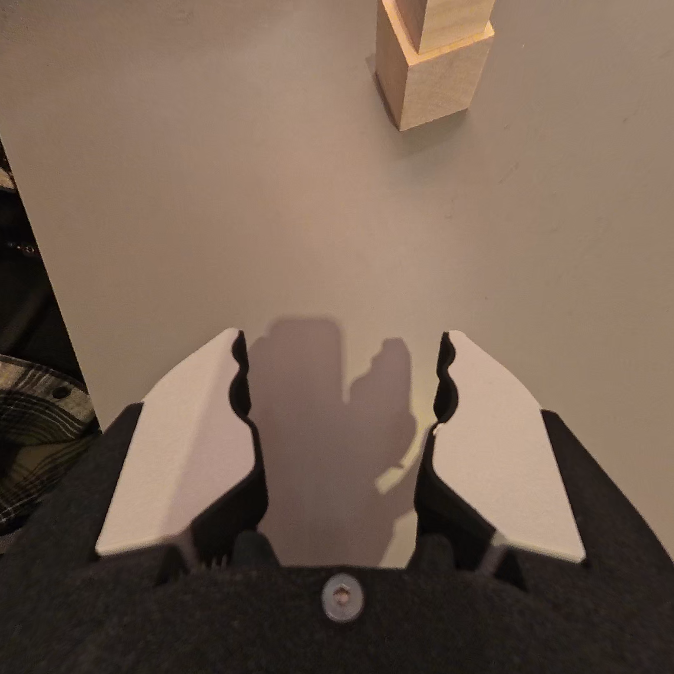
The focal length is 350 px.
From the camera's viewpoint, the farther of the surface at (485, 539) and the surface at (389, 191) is the surface at (389, 191).
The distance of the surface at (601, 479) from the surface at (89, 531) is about 97 millimetres.
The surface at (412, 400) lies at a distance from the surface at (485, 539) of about 163 millimetres.
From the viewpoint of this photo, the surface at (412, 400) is 221 millimetres away.
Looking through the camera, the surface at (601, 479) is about 68 millimetres away.
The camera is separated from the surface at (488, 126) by 246 millimetres.
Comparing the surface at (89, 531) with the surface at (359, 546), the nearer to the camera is the surface at (89, 531).
